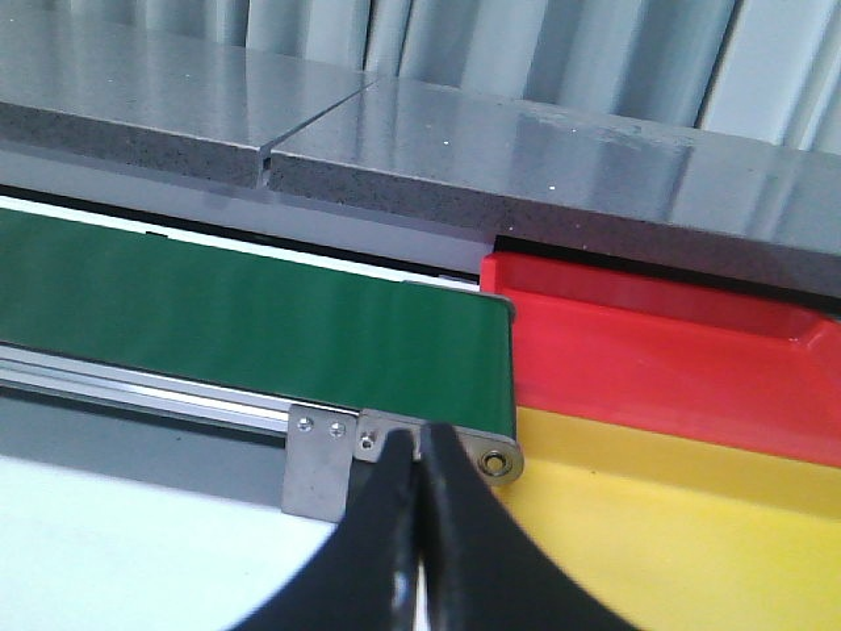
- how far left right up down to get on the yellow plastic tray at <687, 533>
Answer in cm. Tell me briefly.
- 14.7 centimeters right and 17.8 centimeters down in the tool frame.
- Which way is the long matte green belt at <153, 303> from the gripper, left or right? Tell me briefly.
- Left, I think.
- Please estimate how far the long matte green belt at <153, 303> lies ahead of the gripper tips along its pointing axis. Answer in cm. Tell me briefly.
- Something like 24.8 centimeters.
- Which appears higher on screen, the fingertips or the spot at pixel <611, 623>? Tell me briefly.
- In the image, the fingertips appear higher than the spot at pixel <611, 623>.
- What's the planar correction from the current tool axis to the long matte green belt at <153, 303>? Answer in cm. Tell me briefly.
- You'd move 15.5 centimeters left and 6.1 centimeters down.
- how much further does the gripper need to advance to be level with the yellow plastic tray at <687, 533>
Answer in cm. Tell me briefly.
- About 19.9 centimeters.
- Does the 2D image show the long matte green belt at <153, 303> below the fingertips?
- No.
